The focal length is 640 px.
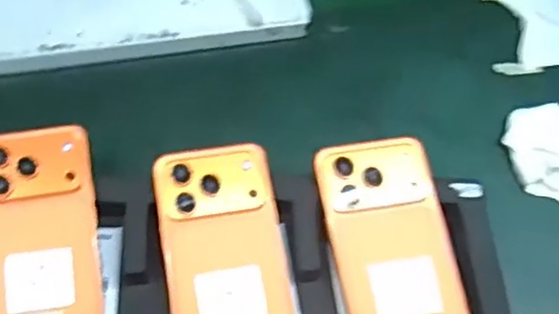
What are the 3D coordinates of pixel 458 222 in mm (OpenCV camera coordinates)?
(121, 45, 462)

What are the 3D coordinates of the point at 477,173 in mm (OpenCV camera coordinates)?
(152, 12, 523)

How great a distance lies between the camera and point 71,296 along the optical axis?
39.9cm

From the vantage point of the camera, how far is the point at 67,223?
16.19 inches

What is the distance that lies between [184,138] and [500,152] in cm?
25.4

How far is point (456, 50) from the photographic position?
22.94 inches

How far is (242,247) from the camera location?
16.75 inches

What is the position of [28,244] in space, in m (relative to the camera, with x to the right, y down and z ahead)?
(-0.162, 0.057, 0.402)

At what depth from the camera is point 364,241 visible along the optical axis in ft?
1.45

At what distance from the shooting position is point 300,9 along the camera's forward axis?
549 mm

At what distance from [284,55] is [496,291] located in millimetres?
246

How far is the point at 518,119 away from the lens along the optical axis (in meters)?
0.54

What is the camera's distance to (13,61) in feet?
1.62

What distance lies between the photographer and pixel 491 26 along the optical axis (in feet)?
1.96
